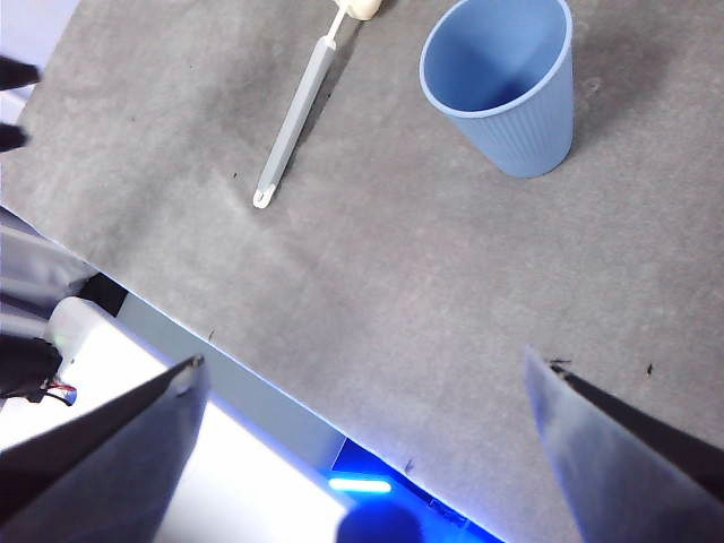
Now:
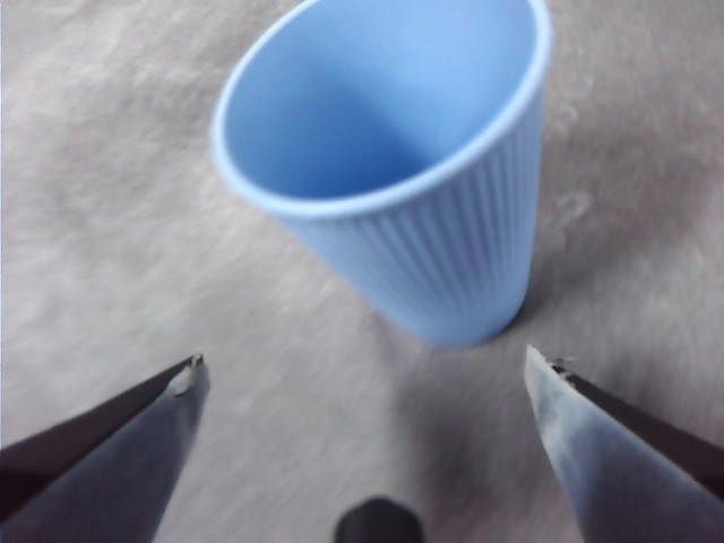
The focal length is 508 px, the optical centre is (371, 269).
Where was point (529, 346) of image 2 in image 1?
[574, 169]
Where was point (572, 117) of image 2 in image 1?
[586, 29]
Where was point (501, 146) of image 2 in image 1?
[553, 81]
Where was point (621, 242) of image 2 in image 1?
[620, 103]
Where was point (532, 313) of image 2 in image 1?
[574, 152]
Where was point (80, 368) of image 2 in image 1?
[314, 237]
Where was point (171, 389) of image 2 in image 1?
on the gripper
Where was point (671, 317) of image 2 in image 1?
[648, 138]
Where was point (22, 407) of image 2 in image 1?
[286, 265]
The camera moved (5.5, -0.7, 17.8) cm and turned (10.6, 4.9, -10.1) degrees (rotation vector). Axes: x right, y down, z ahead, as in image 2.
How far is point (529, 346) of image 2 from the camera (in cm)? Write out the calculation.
In image 1: (574, 169)
Lens distortion: small
Without the rotation = (574, 169) rotated by (-10.6, -4.9, 10.1) degrees = (529, 297)
Disparity in y = 297 - 346 = -49 px
Pixels from centre = 297 - 269 = 28 px
Depth = (focal length * move down - pixels from centre * move ahead) / disparity = (508 * (-0.7) - 28 * 17.8) / (-49) = (-355.6 - 498.4) / (-49) = -854 / (-49) = 17.4 cm
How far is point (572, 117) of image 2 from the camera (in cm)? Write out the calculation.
In image 1: (586, 29)
Lens distortion: small
Without the rotation = (586, 29) rotated by (-10.6, -4.9, 10.1) degrees = (553, 174)
Disparity in y = 174 - 117 = 57 px
Pixels from centre = 174 - 269 = -95 px
Depth = (focal length * move down - pixels from centre * move ahead) / disparity = (508 * (-0.7) - (-95) * 17.8) / 57 = (-355.6 - (-1691)) / 57 = 1335.4 / 57 = 23.4 cm
